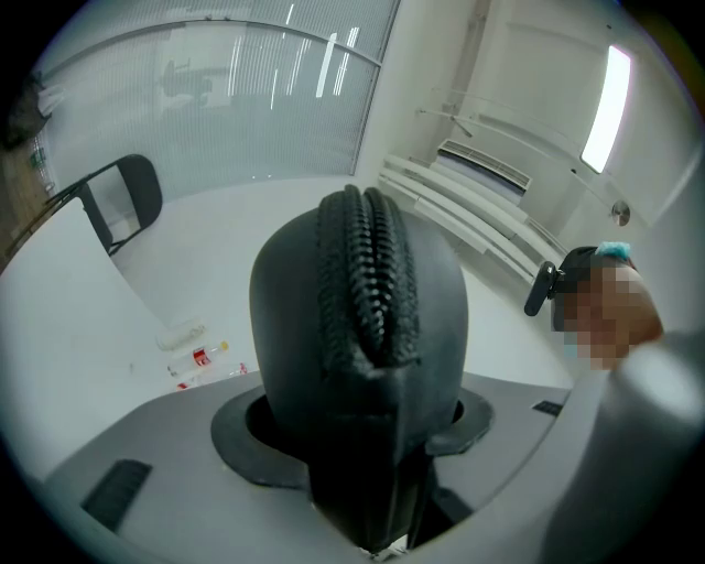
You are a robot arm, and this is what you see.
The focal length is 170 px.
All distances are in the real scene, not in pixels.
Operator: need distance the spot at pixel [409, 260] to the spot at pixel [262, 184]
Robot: ~142 cm
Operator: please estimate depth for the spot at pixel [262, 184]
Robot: ~107 cm
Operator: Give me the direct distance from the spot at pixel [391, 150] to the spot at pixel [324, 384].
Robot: ~220 cm
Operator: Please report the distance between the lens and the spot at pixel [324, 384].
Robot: ~7 cm
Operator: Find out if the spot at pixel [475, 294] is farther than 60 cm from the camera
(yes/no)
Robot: Yes
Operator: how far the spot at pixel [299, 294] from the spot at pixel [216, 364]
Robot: ~66 cm
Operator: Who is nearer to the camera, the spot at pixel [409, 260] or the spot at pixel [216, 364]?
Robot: The spot at pixel [409, 260]
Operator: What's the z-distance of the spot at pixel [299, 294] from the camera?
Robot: ~7 cm
